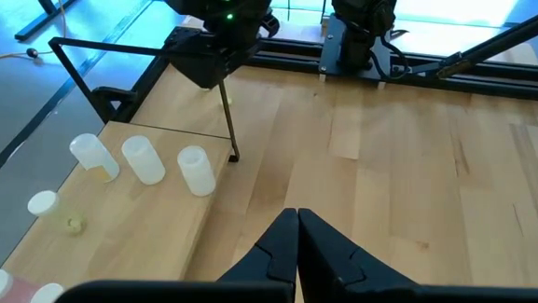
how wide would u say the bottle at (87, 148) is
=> 3.3 cm
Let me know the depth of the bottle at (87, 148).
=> 34.4 cm
